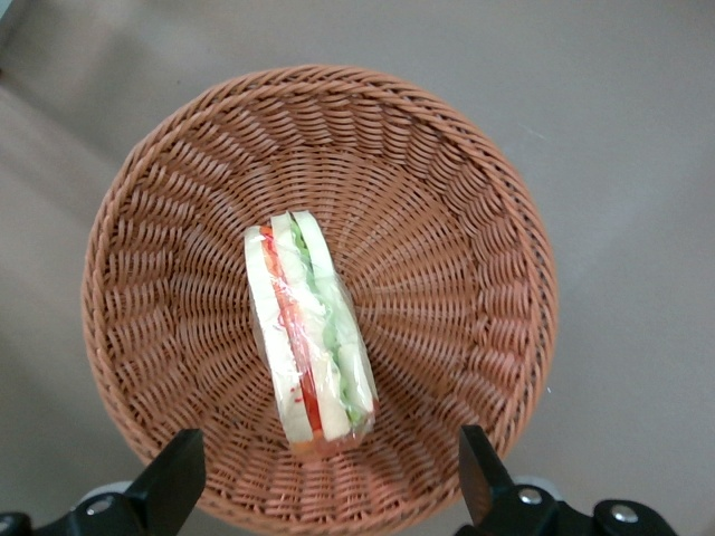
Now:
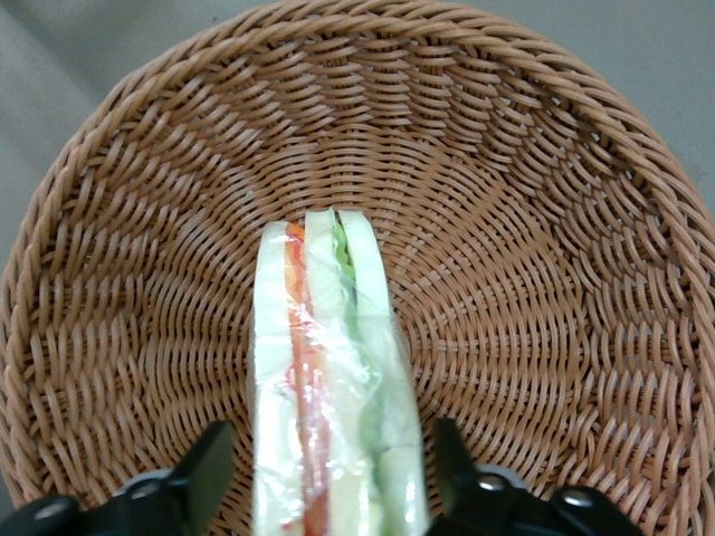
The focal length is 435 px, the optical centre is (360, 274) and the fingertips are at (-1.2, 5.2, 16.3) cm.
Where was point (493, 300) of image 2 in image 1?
[407, 254]
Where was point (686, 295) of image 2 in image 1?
[516, 233]
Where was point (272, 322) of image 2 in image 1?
[263, 291]
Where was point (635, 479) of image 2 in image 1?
[506, 352]
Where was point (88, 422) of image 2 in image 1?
[154, 380]
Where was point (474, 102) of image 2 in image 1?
[370, 124]
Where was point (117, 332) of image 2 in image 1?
[158, 319]
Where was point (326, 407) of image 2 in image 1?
[303, 331]
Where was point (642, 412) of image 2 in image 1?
[507, 310]
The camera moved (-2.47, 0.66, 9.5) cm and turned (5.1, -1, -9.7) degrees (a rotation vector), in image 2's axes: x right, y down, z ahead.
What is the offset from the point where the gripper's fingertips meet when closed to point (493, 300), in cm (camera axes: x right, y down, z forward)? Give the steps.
Same point in image 1: (407, 254)
Lens distortion: small
Corrected for the turn = (407, 254) rotated by (-5.1, 1, 9.7) degrees = (414, 301)
Disparity in x = 414 − 493 = -79 px
Pixels from centre = 414 − 360 = 54 px
Depth = (focal length × move right − pixels from centre × move ahead) / disparity = (435 × (-2.47) − 54 × 9.5) / (-79) = (-1074.45 − 513) / (-79) = -1587.45 / (-79) = 20.1 cm
Right of the camera = (x − centre x) × depth / focal length = (493 − 360) × 20.1 / 435 = 6.1 cm
Down from the camera = (y − centre y) × depth / focal length = (300 − 274) × 20.1 / 435 = 1.2 cm
From the fingertips = (right, down, depth) − fingertips = (6.1, 1.2, 20.1) − (-1.2, 5.2, 16.3) = (7.3, -4.0, 3.8) cm
If I closed now, would that point be between the fingertips? no
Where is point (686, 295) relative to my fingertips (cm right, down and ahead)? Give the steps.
Same point in image 1: (516, 233)
Lens distortion: small
Corrected for the turn = (516, 233) rotated by (-5.1, 1, 9.7) degrees = (526, 299)
Disparity in x = 526 − 686 = -160 px
Pixels from centre = 526 − 360 = 166 px
Depth = (focal length × move right − pixels from centre × move ahead) / disparity = (435 × (-2.47) − 166 × 9.5) / (-160) = (-1074.45 − 1577) / (-160) = -2651.45 / (-160) = 16.6 cm
Right of the camera ≈ 12.6 cm
Down from the camera ≈ 0.8 cm
From the fingertips = (right, down, depth) − fingertips = (12.6, 0.8, 16.6) − (-1.2, 5.2, 16.3) = (13.8, -4.4, 0.3) cm
If I closed now, would that point be between the fingertips? no
